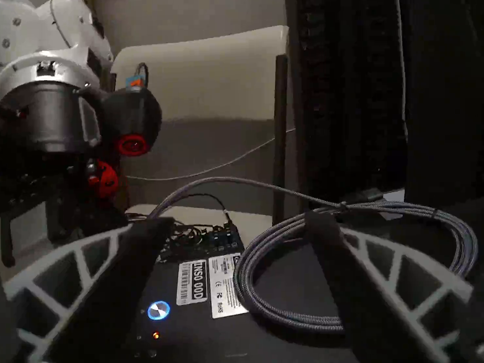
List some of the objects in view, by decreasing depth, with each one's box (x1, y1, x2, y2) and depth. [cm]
1. white chair: [112, 26, 288, 213], 77.2 cm
2. grey braided cable: [149, 177, 478, 333], 23.3 cm

